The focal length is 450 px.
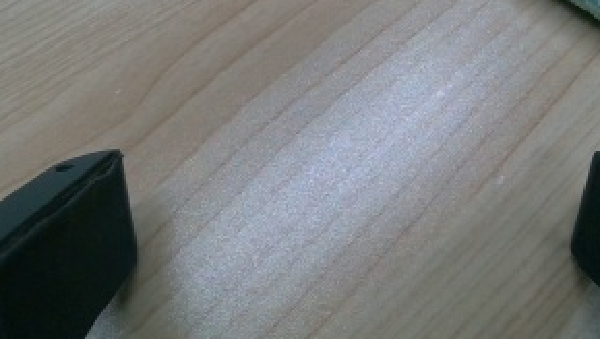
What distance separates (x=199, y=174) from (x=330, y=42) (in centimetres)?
4.8

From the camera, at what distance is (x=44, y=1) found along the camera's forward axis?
12.5cm

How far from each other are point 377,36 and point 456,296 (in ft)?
0.223

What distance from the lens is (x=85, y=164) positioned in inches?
3.02

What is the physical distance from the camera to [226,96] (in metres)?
0.111

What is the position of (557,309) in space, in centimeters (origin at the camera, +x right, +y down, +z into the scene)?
(5.3, 2.9, 8.8)

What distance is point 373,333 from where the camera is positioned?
3.47 inches

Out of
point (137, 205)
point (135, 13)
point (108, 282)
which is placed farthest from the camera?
point (135, 13)

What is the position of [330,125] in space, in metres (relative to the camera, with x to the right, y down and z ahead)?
(0.007, -0.011, 0.107)

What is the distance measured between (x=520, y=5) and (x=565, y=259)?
70 millimetres

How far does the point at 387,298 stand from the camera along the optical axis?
0.091m

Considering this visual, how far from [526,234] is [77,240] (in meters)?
0.087

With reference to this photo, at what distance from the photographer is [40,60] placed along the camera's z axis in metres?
0.117

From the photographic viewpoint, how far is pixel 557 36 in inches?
4.55

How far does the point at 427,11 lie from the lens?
120mm

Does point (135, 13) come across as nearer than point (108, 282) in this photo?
No

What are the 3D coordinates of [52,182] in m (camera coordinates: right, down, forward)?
(-0.038, 0.002, 0.071)

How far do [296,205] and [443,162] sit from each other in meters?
0.035

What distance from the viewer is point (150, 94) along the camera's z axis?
0.112 meters

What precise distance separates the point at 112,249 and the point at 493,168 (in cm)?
8.1

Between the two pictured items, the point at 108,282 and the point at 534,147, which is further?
the point at 534,147

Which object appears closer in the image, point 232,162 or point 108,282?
point 108,282

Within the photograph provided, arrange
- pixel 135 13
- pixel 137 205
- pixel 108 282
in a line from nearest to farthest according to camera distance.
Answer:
pixel 108 282 → pixel 137 205 → pixel 135 13
